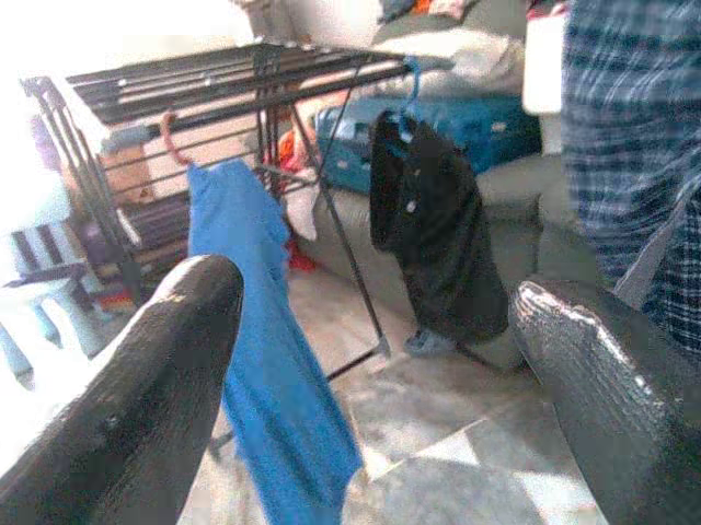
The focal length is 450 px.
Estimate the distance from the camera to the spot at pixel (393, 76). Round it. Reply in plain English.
Maybe 29 inches.
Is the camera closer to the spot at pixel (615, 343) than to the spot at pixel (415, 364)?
yes
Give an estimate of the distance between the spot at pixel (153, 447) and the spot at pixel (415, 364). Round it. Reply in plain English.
Roughly 49 inches in a straight line.
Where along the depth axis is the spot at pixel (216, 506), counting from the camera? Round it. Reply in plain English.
Approximately 38 inches.
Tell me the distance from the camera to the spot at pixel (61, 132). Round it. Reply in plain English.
44 inches.
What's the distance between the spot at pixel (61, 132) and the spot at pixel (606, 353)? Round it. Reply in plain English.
That's roughly 52 inches.
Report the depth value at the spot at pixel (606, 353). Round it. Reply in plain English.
I'd say 3 inches.
